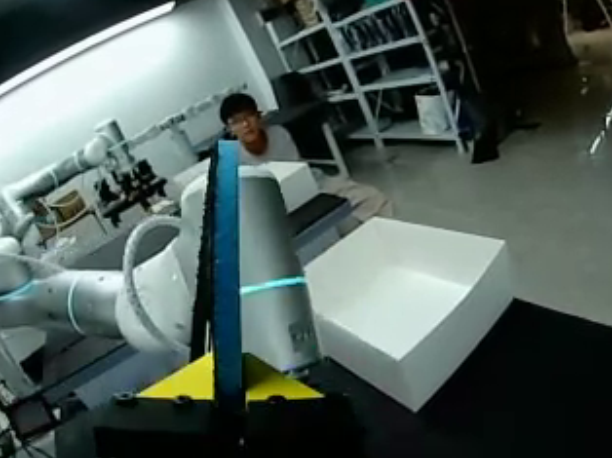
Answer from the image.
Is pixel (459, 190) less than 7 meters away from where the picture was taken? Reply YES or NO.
YES
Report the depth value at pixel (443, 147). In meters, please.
3.75
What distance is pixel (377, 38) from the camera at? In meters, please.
3.50
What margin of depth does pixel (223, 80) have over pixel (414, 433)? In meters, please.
4.09
